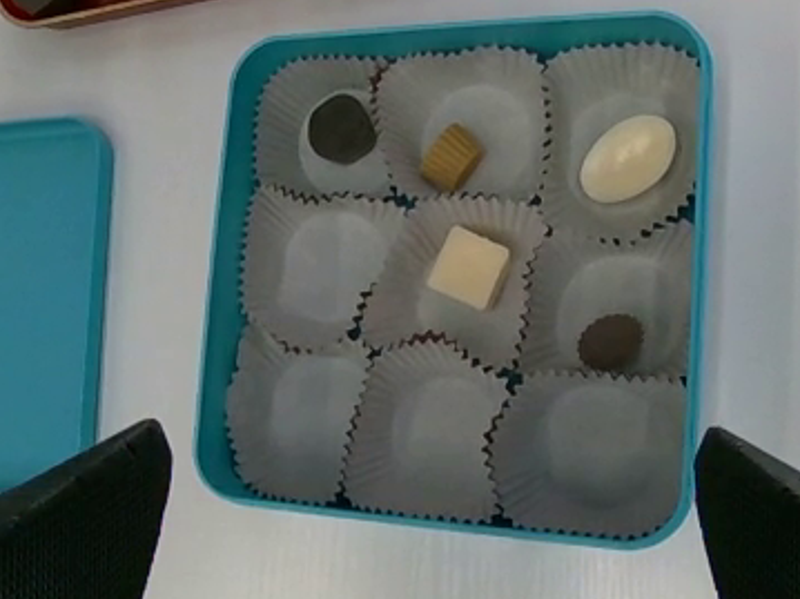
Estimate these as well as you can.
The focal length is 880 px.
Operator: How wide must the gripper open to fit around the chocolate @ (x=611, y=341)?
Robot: 0.023 m
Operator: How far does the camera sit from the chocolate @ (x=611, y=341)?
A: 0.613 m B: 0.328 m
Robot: B
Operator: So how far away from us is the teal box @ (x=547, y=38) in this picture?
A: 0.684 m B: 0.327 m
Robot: B
